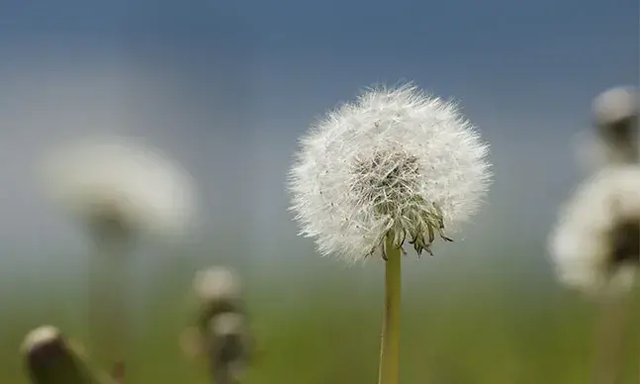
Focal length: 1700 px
Q1. How wide should I open the fingers to get around the white fluffy sphere near (388, 173)? Report lengths in millimeters. Tell me briefly.
A1. 45 millimeters or so.

Q2. How far back from the lens is the white fluffy sphere near (388, 173)? Report lengths in millimeters. Tell me briefly.
A2. 375 millimeters.

